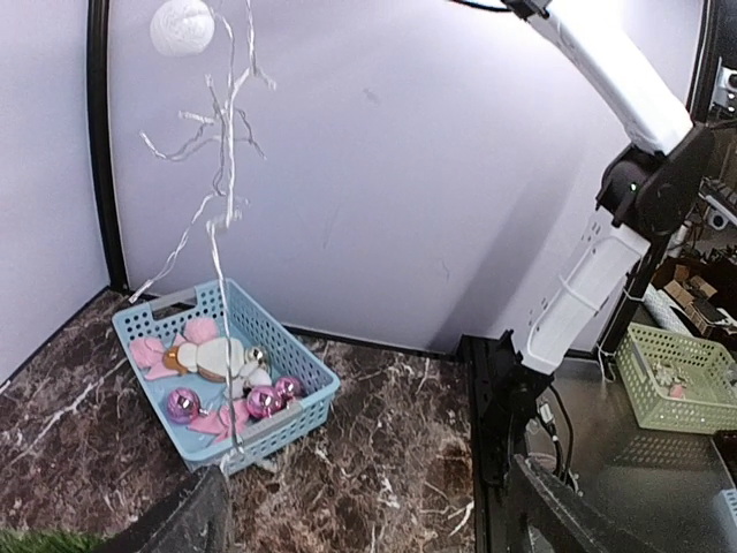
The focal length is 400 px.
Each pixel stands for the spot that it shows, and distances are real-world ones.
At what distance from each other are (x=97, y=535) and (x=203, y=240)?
1.738 ft

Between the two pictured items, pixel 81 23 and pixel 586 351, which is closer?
pixel 81 23

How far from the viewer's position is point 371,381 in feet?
1.92

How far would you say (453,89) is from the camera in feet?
1.68

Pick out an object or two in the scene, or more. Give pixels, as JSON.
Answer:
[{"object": "thin white wire garland", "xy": [229, 211]}]

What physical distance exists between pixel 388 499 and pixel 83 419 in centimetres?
42.0

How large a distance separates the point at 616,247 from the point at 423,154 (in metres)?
0.32

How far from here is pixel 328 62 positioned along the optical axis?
51.8 centimetres

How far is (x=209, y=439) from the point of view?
448 millimetres

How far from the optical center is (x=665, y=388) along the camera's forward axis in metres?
0.59

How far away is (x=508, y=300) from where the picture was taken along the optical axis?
66.1 cm

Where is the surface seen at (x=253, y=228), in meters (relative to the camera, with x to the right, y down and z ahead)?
(-0.183, -0.086, 0.670)

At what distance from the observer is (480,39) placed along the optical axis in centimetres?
46.8

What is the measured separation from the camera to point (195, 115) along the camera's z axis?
58.2cm

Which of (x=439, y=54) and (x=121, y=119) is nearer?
(x=439, y=54)

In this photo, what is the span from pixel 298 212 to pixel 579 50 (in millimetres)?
486

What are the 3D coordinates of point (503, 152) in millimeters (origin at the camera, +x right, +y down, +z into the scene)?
(217, -187, 544)
